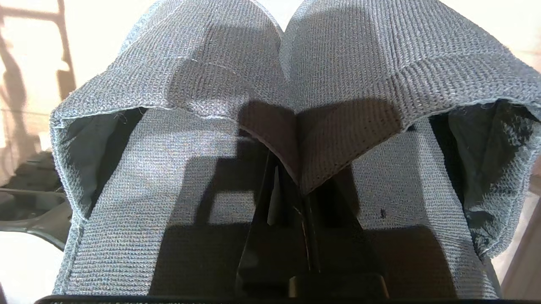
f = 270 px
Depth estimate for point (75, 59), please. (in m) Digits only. 0.427
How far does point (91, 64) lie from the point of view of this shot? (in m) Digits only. 0.429
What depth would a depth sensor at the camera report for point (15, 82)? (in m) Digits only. 0.436
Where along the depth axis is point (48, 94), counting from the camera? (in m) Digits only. 0.443
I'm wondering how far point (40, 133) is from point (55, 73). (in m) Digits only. 0.110
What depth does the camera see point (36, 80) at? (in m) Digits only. 0.436
